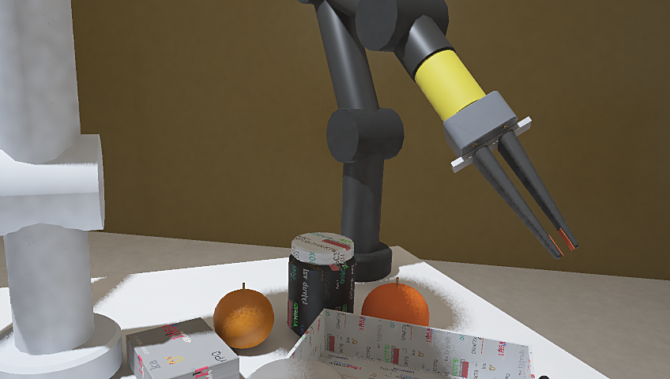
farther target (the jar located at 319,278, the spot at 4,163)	the jar located at 319,278
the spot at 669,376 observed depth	2265 mm
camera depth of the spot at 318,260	539 mm
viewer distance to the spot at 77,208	428 mm
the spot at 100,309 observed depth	613 mm
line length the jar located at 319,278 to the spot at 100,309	269 mm
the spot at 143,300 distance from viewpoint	641 mm
